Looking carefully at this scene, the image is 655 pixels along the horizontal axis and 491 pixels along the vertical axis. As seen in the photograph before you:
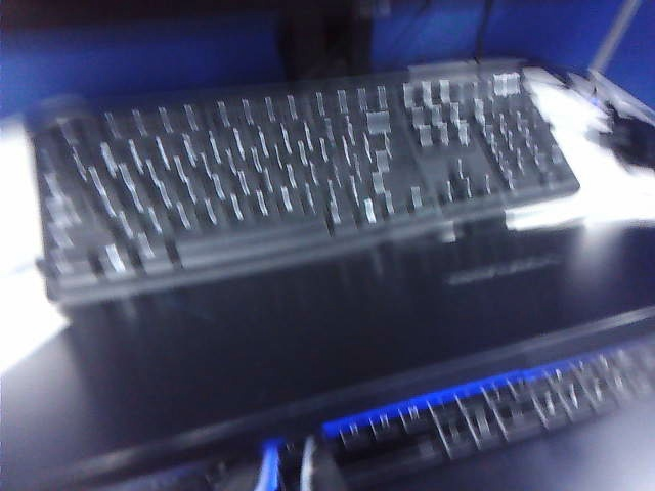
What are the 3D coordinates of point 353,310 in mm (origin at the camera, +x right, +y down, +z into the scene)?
(12, 43, 316)

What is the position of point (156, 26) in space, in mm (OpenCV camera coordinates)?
(-118, -144, 305)

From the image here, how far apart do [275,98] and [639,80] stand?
59.9 cm

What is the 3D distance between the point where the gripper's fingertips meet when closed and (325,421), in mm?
181

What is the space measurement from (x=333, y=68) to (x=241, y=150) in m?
0.123

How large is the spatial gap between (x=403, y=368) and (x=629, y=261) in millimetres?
223

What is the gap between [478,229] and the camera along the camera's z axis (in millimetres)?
382

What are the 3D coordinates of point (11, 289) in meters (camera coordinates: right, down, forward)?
(-0.217, 0.029, 0.311)

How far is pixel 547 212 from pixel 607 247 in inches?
2.15

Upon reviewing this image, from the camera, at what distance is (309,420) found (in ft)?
0.867

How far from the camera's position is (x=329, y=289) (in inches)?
12.80

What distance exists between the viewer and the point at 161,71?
18.47 inches

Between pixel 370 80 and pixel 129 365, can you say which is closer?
pixel 129 365

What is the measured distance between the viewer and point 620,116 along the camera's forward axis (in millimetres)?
524

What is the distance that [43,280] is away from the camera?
0.313 metres

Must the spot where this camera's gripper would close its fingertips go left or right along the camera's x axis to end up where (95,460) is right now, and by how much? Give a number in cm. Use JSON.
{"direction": "left", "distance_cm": 11.5}

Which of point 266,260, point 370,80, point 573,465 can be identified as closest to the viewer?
point 573,465

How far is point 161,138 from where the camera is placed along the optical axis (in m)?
0.369

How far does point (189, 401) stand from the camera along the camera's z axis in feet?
0.871

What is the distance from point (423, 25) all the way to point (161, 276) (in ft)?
1.440

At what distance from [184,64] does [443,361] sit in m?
0.384

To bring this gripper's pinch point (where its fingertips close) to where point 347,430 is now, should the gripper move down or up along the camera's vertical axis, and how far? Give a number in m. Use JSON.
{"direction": "down", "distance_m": 0.066}

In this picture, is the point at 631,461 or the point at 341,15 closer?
the point at 631,461

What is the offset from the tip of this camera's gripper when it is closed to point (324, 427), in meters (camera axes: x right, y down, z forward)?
(0.003, 0.064, 0.168)

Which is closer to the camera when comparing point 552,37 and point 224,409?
point 224,409

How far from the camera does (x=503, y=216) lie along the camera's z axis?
399 millimetres

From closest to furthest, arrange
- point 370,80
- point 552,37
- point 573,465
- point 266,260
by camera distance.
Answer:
point 573,465, point 266,260, point 370,80, point 552,37
